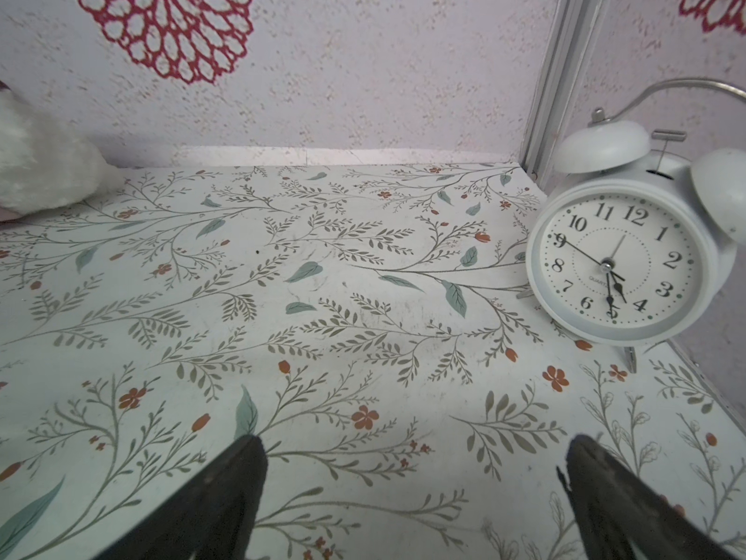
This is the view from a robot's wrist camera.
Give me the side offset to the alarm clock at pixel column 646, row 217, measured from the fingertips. Right 132 millimetres.
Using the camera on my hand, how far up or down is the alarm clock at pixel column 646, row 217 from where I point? Up 34 millimetres.
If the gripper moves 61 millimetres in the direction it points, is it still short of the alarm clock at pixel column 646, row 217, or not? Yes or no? Yes.
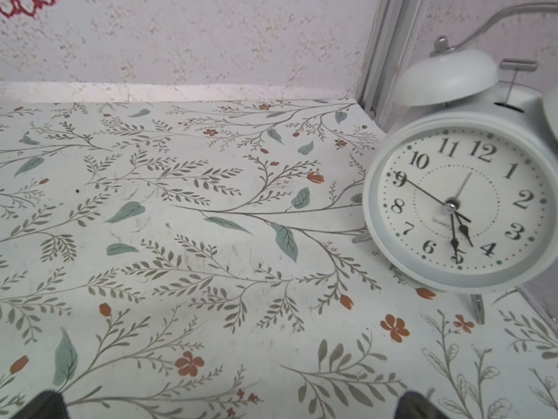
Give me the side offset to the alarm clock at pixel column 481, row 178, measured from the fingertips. Right 138 millimetres.
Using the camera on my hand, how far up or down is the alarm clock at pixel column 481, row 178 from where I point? Up 21 millimetres.
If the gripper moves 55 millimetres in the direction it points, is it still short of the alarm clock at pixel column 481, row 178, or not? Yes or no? Yes.
